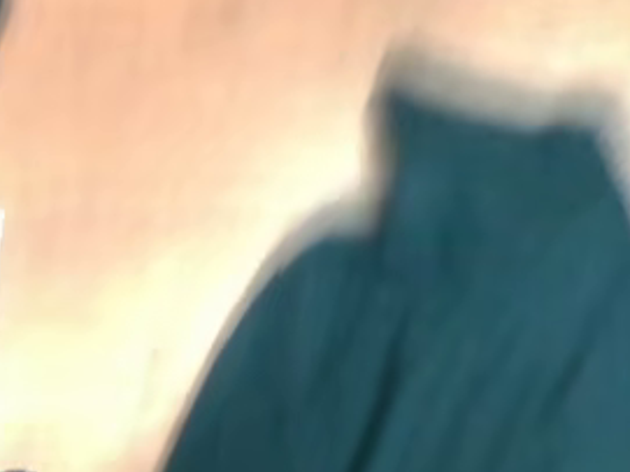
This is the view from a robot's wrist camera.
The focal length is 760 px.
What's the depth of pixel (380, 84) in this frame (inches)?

around 15.4 inches

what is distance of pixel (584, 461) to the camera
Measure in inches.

around 13.0 inches

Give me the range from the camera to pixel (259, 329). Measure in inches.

around 14.5 inches

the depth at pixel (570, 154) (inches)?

around 14.5 inches

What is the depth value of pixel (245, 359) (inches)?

around 14.4 inches

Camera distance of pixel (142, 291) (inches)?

around 15.0 inches

